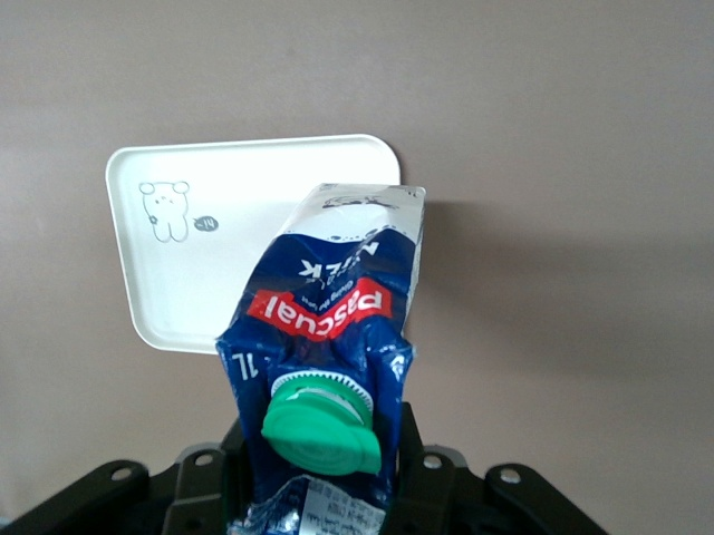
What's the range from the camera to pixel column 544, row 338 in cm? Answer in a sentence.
The distance from the camera to pixel column 544, row 338 is 39.1 centimeters.
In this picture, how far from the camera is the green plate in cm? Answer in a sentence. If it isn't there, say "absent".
absent
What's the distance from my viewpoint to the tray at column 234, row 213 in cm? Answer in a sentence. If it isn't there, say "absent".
The tray at column 234, row 213 has a depth from the camera of 43.7 centimeters.
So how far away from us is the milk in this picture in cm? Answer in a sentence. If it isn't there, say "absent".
From where the picture was taken, the milk is about 12.8 centimeters away.
